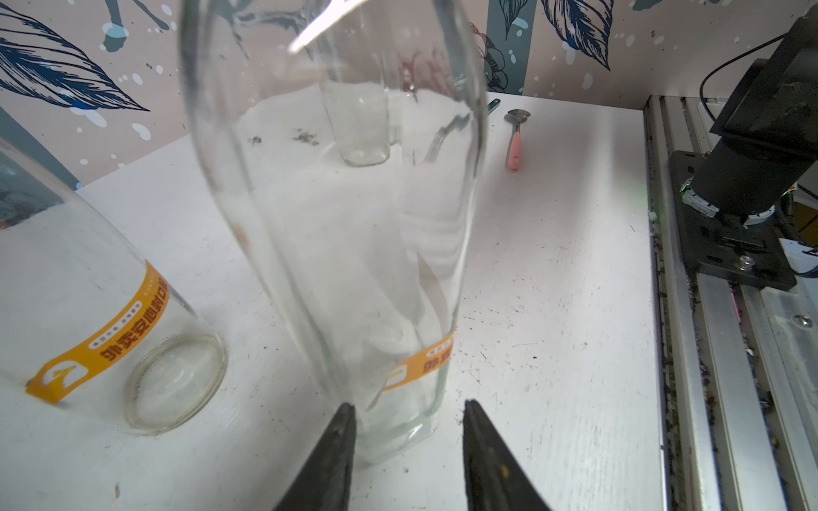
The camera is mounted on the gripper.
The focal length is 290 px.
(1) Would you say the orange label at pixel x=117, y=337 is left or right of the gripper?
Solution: left
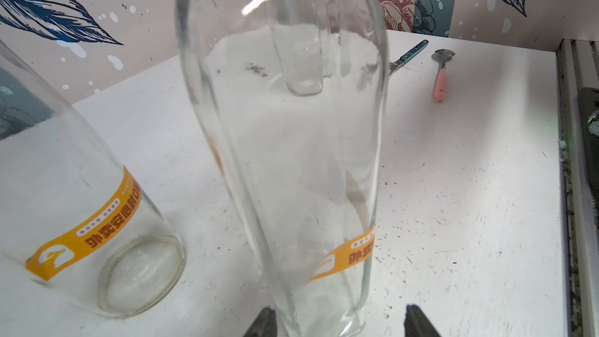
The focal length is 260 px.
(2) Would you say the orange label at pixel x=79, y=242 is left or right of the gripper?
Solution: left
